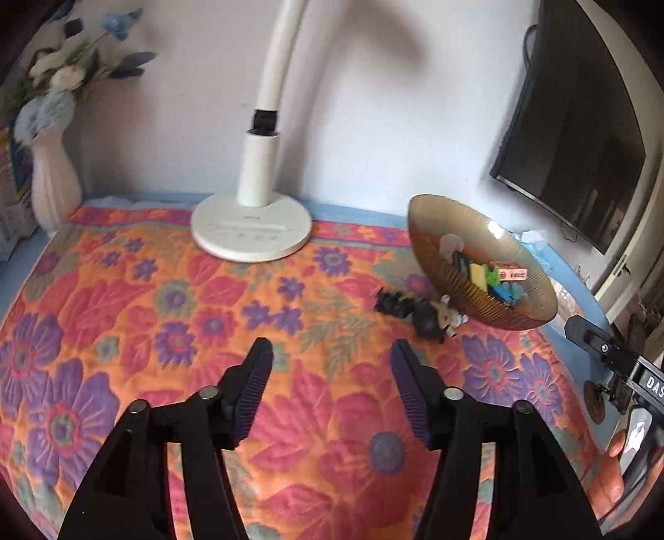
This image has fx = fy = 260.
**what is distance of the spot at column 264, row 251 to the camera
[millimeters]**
268mm

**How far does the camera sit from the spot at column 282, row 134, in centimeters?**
34.3cm

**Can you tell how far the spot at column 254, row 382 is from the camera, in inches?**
3.6in

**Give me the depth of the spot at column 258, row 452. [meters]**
0.136m

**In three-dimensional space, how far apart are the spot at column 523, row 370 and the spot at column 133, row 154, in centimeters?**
66.1cm

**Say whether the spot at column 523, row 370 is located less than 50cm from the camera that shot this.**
yep

